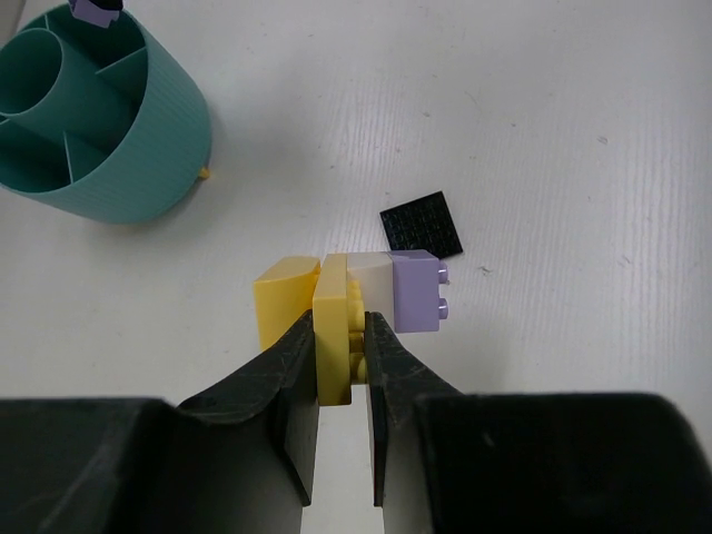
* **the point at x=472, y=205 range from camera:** 30.8 cm
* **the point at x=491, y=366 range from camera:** 28.4 cm
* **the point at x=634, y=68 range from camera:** 29.9 cm
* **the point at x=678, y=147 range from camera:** 28.3 cm
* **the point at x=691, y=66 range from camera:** 29.0 cm
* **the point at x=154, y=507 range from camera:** 3.0 cm
